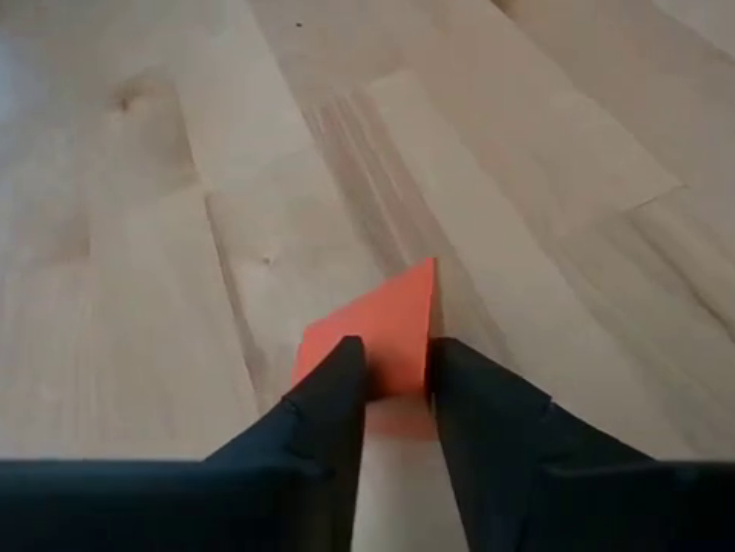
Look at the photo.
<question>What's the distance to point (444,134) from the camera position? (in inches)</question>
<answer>7.0 in</answer>
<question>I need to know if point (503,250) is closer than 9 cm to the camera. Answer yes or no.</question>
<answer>No</answer>
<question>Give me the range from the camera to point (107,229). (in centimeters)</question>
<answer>18.8 cm</answer>
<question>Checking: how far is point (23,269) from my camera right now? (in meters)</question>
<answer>0.186 m</answer>
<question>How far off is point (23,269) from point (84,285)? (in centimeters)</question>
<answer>3.3 cm</answer>
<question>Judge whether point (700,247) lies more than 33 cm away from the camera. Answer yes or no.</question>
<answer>No</answer>
